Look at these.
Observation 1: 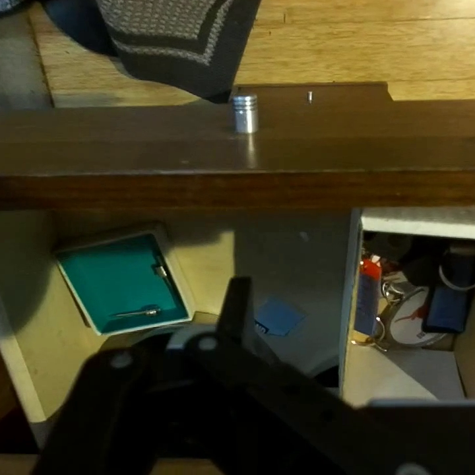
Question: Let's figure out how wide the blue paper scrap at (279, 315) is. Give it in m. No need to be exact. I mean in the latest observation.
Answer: 0.03 metres.

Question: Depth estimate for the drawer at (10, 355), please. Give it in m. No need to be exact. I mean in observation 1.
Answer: 0.28 metres.

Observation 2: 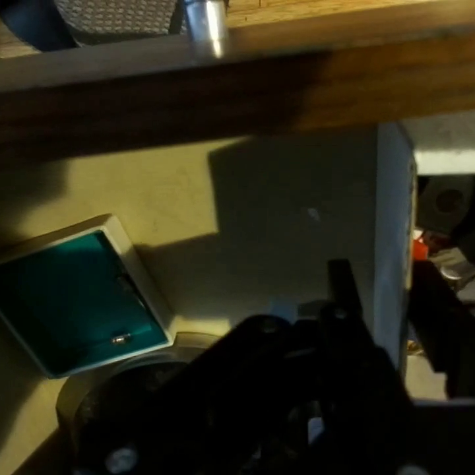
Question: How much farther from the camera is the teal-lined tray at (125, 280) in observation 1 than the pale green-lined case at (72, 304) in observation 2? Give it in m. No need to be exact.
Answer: 0.09 metres.

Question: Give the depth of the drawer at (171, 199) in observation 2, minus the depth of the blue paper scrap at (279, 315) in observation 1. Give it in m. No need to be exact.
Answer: -0.12 metres.

